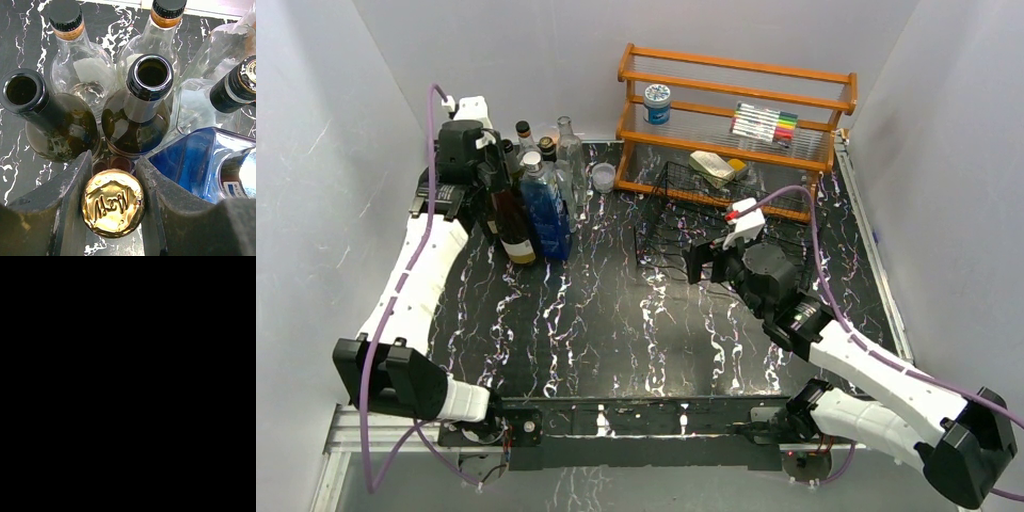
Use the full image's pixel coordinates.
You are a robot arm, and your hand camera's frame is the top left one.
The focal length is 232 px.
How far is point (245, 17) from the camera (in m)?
0.217
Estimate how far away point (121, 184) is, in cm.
10.1
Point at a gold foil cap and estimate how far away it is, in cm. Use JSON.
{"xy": [112, 201], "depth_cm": 10.0}
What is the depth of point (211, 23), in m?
0.479
